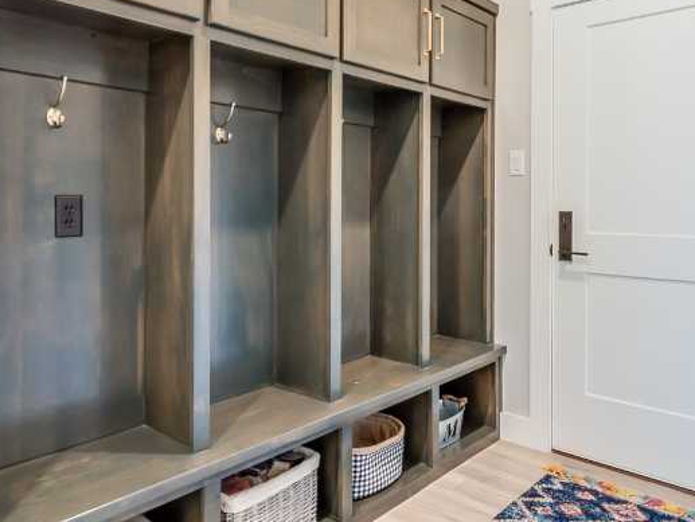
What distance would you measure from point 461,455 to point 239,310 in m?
1.28

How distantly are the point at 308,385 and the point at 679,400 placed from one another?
1.58m

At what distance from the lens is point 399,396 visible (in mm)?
2234

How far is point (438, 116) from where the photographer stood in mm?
3043

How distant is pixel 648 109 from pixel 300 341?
5.75ft

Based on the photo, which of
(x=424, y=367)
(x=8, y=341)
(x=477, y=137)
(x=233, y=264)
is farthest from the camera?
(x=477, y=137)

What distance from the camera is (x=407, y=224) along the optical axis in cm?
252

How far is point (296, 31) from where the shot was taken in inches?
71.6

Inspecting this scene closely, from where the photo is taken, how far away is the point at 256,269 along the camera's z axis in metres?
2.14

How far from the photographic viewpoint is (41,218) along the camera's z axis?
152 cm

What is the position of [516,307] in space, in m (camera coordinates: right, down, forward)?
(0.82, 0.22, 2.95)

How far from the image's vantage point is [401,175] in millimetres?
2538

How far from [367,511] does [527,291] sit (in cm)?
134

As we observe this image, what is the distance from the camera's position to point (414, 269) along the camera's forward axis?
250 cm

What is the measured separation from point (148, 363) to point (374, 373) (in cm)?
98

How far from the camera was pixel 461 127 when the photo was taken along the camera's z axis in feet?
9.90

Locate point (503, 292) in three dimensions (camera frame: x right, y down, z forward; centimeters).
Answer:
(77, 15, 299)

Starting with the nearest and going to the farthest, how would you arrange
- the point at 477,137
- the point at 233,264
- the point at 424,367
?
1. the point at 233,264
2. the point at 424,367
3. the point at 477,137

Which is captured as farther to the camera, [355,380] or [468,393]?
[468,393]

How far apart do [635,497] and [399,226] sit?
1.42 m

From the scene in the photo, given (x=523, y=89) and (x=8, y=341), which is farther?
(x=523, y=89)

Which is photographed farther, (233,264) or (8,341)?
(233,264)

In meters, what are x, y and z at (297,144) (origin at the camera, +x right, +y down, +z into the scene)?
(-0.19, -0.43, 2.12)
